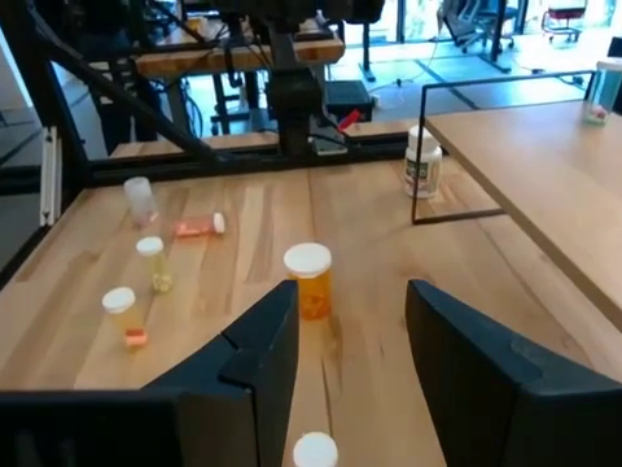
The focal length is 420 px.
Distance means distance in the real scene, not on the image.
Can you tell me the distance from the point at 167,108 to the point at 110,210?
1.215 metres

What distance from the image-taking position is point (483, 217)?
21.42 inches

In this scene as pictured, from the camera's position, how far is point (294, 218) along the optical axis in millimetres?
574

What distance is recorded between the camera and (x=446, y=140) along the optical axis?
1.330 feet

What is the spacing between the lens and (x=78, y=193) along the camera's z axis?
2.222 ft

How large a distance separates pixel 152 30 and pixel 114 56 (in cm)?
19.9

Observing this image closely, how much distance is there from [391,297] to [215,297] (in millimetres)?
186

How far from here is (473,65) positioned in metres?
4.045

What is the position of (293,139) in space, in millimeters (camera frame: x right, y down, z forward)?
(-28, -153, 686)

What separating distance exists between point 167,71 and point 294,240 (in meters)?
1.296

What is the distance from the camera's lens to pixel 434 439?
0.307 meters

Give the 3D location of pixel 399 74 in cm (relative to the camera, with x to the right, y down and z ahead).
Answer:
(85.9, -153.2, 401.0)

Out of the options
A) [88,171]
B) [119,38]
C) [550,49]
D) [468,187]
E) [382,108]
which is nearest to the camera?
[468,187]

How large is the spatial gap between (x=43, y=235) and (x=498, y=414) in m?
0.651

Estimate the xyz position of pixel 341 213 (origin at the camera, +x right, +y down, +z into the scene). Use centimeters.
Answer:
(4.2, -2.8, 57.5)

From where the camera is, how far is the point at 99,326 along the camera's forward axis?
1.403 ft

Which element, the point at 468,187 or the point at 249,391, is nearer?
the point at 249,391

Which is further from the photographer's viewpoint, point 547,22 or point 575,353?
point 547,22

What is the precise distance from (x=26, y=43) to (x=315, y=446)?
2.065 feet

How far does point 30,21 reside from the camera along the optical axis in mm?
555

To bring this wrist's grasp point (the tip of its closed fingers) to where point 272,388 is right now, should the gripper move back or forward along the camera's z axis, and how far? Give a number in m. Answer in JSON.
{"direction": "back", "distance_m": 0.037}

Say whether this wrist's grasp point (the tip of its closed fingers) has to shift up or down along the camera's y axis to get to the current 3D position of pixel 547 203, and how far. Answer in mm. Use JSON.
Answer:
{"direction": "up", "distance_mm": 39}

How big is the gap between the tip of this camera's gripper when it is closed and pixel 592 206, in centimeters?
26.2

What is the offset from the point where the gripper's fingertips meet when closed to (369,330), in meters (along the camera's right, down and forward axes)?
(0.043, 0.074, 0.289)

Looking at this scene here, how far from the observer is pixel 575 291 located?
0.419m

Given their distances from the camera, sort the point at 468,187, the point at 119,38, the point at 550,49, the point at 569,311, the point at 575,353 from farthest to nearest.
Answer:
the point at 550,49, the point at 119,38, the point at 468,187, the point at 569,311, the point at 575,353

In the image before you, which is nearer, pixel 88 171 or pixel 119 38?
pixel 88 171
